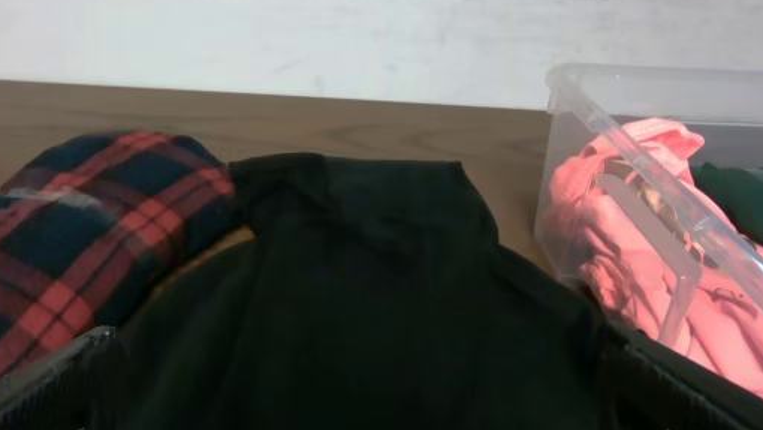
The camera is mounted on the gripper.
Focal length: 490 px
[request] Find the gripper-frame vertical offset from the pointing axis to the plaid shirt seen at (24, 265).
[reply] It's 79 mm down in the gripper's frame.
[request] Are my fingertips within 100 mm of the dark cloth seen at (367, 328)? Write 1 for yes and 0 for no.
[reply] 0
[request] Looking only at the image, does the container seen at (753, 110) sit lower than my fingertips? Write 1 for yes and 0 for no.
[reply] 0.
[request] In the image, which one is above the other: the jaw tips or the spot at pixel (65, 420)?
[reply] In the image, the jaw tips are above the spot at pixel (65, 420).
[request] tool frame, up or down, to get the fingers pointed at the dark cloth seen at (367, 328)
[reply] It's down.
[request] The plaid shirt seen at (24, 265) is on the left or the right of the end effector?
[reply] Left.
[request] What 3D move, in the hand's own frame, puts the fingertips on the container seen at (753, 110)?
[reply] It's 292 mm to the right, 37 mm down and 264 mm forward.
